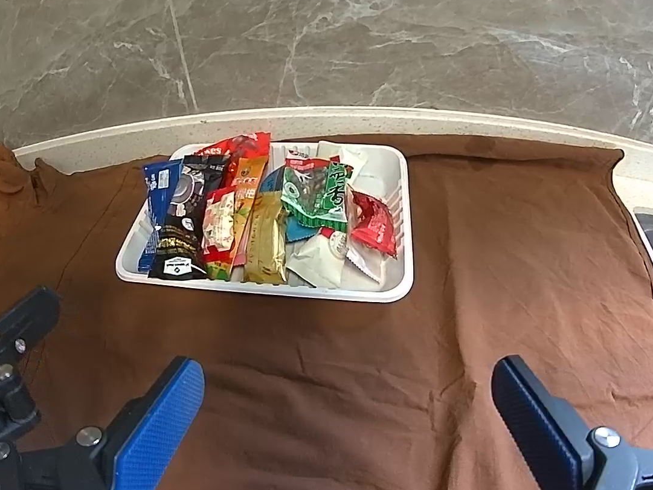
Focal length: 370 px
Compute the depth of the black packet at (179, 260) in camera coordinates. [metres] ~0.30 metres
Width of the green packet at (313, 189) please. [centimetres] ~6 centimetres
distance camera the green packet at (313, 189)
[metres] ~0.33 metres
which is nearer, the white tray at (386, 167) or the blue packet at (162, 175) the blue packet
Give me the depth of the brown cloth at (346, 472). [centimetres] ~23 centimetres
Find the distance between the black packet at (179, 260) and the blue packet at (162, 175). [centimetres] ~11 centimetres
